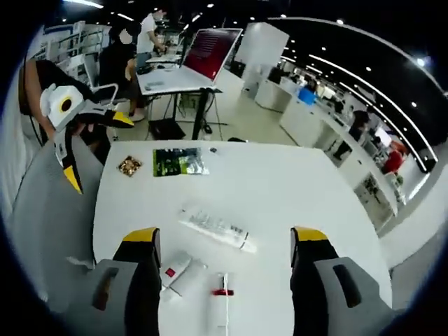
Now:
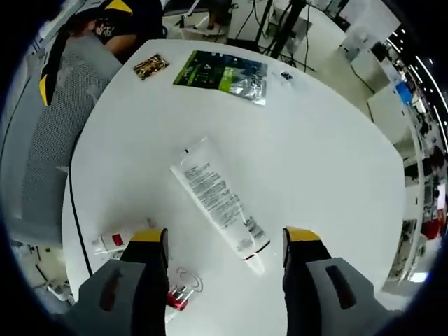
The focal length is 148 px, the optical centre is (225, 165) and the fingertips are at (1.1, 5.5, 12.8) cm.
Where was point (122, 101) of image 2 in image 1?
[123, 193]
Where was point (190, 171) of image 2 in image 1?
[192, 218]
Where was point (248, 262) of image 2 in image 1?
[244, 247]
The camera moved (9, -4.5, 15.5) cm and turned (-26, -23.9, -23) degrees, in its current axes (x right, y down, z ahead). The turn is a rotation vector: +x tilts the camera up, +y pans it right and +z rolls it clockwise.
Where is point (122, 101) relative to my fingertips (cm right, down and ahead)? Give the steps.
Same point in image 1: (123, 193)
Lens distortion: noticeable, but triangulation still works here
With the camera's turn undone = (123, 193) rotated by (26, 23.9, 23) degrees = (203, 100)
Parallax in x = 203 - 122 = 81 px
Pixels from centre = 203 - 225 = -22 px
Depth = (focal length · move right - pixels from centre · move ahead) / parallax = (148 · 9 - (-22) · 15.5) / 81 = (1332 - (-341)) / 81 = 1673 / 81 = 20.7 cm
Right of the camera ≈ -19.0 cm
Down from the camera ≈ -11.9 cm
From the fingertips = (right, down, depth) - fingertips = (-19.0, -11.9, 20.7) - (1.1, 5.5, 12.8) = (-20.1, -17.4, 7.9) cm
Would the fingertips close on that exact spot? no
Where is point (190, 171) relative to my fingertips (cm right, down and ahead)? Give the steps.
Same point in image 1: (192, 218)
Lens distortion: too large to triangulate
Estimated depth ≈ 17.8 cm
Right of the camera = (x - centre x) · depth / focal length = (190 - 225) · 17.8 / 148 = -4.2 cm
Down from the camera = (y - centre y) · depth / focal length = (171 - 165) · 17.8 / 148 = 0.7 cm
From the fingertips = (right, down, depth) - fingertips = (-4.2, 0.7, 17.8) - (1.1, 5.5, 12.8) = (-5.3, -4.8, 5.0) cm
Would the fingertips close on that exact spot? no
